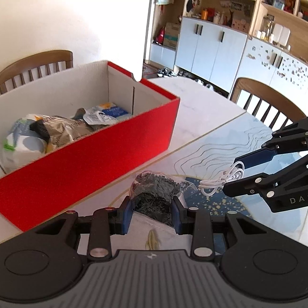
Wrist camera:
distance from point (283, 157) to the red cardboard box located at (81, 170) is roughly 44.2 centimetres
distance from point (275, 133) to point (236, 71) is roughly 202.5 centimetres
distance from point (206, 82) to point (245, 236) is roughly 251.6 centimetres
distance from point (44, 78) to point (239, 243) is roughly 36.2 centimetres
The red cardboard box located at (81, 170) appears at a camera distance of 19.2 centimetres.
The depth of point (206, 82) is 225.2 centimetres.
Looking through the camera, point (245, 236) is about 6.4 centimetres away.
